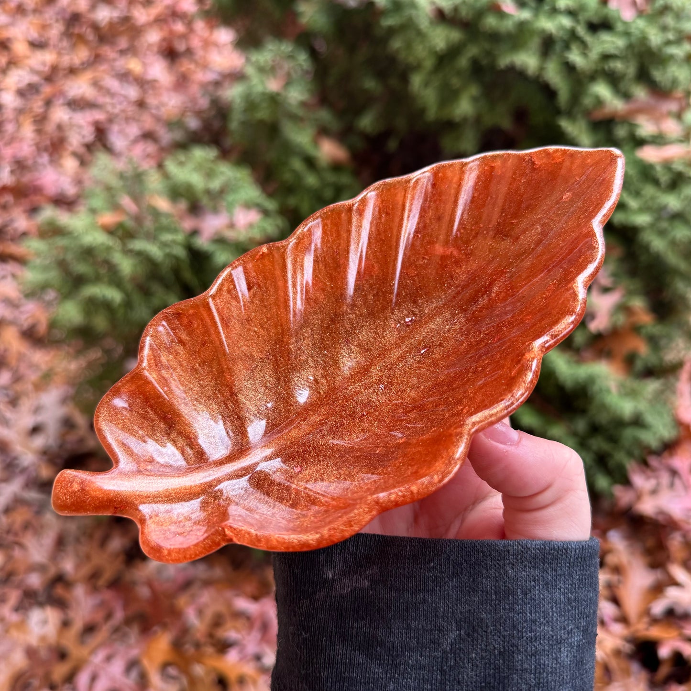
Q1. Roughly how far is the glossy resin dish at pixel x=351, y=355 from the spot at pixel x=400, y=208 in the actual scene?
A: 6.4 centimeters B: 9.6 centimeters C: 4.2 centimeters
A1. C

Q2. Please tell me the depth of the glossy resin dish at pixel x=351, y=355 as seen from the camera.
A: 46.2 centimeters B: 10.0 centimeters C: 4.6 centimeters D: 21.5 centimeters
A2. D

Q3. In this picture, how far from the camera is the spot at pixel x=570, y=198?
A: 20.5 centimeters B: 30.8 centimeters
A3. A

